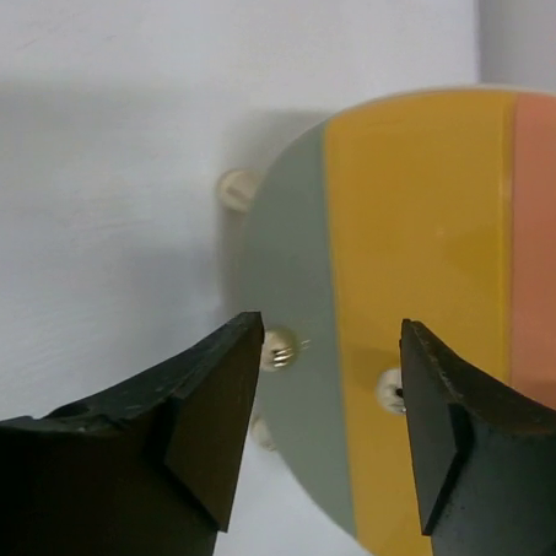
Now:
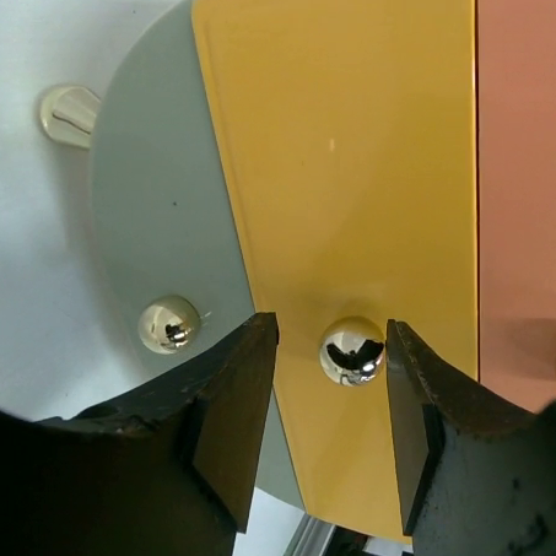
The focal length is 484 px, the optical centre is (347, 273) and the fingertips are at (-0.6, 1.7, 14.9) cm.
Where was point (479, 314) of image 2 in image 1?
[510, 370]
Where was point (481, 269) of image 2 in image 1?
[512, 332]
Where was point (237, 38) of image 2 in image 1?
[353, 146]
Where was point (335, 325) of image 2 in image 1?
[392, 363]
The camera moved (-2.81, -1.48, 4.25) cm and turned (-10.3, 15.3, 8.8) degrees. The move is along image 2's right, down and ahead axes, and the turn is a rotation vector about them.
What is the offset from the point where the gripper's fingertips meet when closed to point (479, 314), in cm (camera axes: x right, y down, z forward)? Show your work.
Match in image 1: (510, 370)
Lens distortion: small
With the camera's turn undone = (510, 370) rotated by (10.3, -15.3, -8.8) degrees = (379, 264)
Parallax in x = 379 - 479 = -100 px
Pixels from centre = 379 - 347 = 32 px
Depth = (focal length * move right - pixels from centre * move ahead) / parallax = (484 * (-2.81) - 32 * 4.25) / (-100) = (-1360.04 - 136) / (-100) = -1496.04 / (-100) = 15.0 cm
Right of the camera = (x - centre x) * depth / focal length = (479 - 347) * 15.0 / 484 = 4.1 cm
Down from the camera = (y - centre y) * depth / focal length = (314 - 273) * 15.0 / 484 = 1.3 cm
Offset = (right, down, depth) - fingertips = (4.1, 1.3, 15.0) - (-0.6, 1.7, 14.9) = (4.7, -0.4, 0.1) cm
Between the fingers? maybe
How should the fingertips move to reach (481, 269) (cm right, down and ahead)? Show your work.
Match in image 1: (512, 332)
Lens distortion: small
With the camera's turn undone = (512, 332) rotated by (10.3, -15.3, -8.8) degrees = (377, 229)
Parallax in x = 377 - 481 = -104 px
Pixels from centre = 377 - 347 = 30 px
Depth = (focal length * move right - pixels from centre * move ahead) / parallax = (484 * (-2.81) - 30 * 4.25) / (-104) = (-1360.04 - 127.5) / (-104) = -1487.54 / (-104) = 14.3 cm
Right of the camera = (x - centre x) * depth / focal length = (481 - 347) * 14.3 / 484 = 4.0 cm
Down from the camera = (y - centre y) * depth / focal length = (269 - 273) * 14.3 / 484 = -0.1 cm
Offset = (right, down, depth) - fingertips = (4.0, -0.1, 14.3) - (-0.6, 1.7, 14.9) = (4.6, -1.8, -0.6) cm
Between the fingers? maybe
